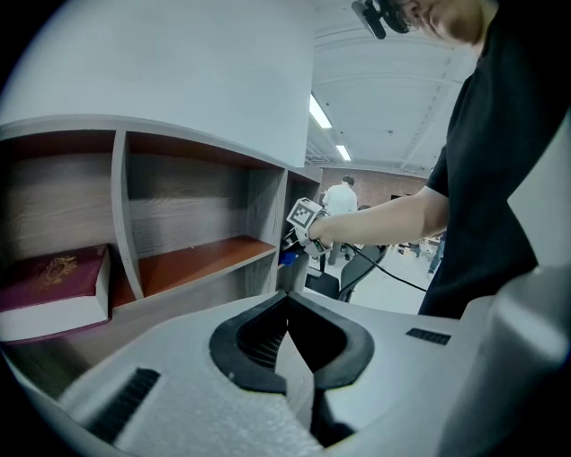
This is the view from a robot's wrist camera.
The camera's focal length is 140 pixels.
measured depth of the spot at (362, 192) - 4239 millimeters.
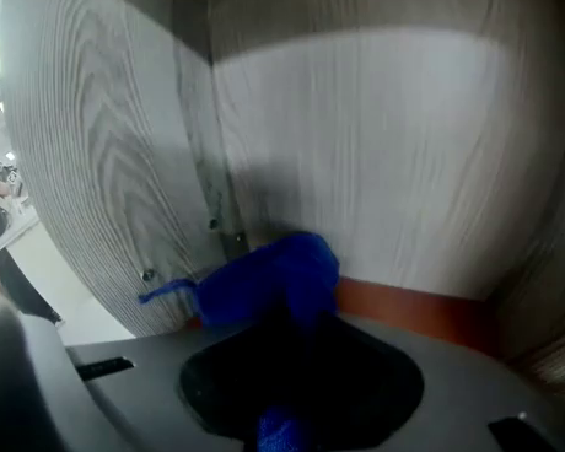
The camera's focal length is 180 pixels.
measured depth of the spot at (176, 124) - 111 millimeters.
